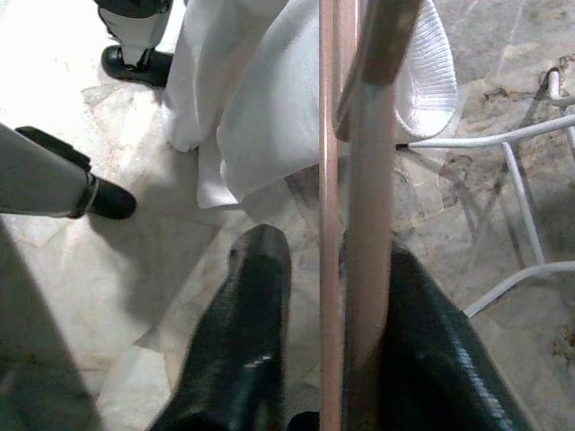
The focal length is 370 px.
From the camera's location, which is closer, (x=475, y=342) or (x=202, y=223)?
(x=475, y=342)

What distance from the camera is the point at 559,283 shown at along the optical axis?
1007 mm

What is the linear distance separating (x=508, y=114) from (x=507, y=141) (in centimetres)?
21.5

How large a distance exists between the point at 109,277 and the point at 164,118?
326 mm

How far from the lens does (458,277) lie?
0.913 meters

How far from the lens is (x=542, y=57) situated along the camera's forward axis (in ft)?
3.247

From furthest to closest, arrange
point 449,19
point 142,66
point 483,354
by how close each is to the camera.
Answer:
point 449,19 > point 142,66 > point 483,354

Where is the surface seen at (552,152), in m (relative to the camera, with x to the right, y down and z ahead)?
(0.738, -0.163, 1.006)

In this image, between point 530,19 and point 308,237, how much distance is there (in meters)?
0.853

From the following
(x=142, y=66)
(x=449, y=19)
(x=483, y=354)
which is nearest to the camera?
(x=483, y=354)

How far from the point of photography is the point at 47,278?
667 mm

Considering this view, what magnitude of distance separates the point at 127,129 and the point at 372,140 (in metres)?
0.741

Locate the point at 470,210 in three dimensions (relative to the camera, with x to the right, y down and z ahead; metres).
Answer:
(0.469, -0.001, 0.926)

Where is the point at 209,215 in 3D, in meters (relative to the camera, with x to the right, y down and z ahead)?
(-0.156, 0.008, 0.750)

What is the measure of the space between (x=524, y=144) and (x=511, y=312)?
1.475ft

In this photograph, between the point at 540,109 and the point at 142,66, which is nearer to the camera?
the point at 142,66

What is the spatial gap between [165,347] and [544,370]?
3.238 ft

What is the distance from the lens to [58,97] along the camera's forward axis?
678mm

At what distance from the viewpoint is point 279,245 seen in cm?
8.6

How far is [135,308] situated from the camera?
71.8 cm

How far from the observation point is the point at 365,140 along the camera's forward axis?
0.057 metres

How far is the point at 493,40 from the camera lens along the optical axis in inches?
37.41

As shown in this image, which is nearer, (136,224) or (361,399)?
(361,399)
